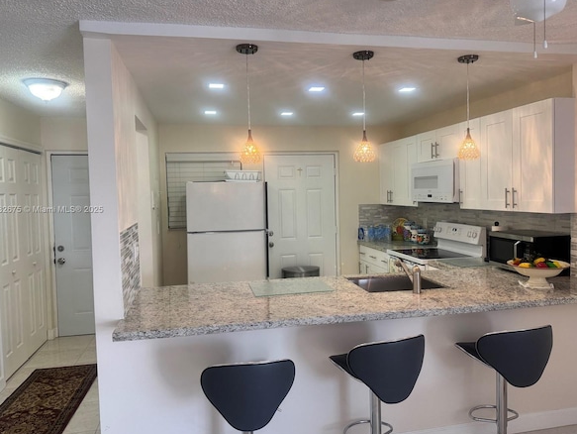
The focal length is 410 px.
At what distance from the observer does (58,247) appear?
4353mm

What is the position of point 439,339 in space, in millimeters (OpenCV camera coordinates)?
(882, 711, 2405)

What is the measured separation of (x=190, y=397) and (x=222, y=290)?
0.63 meters

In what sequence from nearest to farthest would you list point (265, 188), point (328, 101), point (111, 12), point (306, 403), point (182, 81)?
1. point (111, 12)
2. point (306, 403)
3. point (182, 81)
4. point (328, 101)
5. point (265, 188)

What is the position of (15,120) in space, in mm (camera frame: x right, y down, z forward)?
(-2364, -836, 3585)

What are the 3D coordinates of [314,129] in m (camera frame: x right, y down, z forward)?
(0.31, -1.04, 4.87)

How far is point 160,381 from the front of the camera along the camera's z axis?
85.7 inches

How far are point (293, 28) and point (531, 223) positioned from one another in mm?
2418

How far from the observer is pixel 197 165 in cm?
464

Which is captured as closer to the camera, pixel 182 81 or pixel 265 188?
pixel 182 81

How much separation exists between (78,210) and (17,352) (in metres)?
1.47

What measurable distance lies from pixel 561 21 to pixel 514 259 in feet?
4.89

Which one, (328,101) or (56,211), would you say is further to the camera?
(56,211)

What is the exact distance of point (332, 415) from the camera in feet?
7.65

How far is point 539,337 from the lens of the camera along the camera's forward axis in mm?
2069

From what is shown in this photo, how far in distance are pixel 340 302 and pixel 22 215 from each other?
10.2 feet

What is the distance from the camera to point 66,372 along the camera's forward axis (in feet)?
11.7

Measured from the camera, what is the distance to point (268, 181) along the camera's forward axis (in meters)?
4.81

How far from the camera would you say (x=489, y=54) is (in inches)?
95.3

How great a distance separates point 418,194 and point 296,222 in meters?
1.45

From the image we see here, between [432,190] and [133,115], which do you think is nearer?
[133,115]

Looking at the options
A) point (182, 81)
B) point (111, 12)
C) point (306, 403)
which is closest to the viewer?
point (111, 12)

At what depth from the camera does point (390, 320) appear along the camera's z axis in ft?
7.67
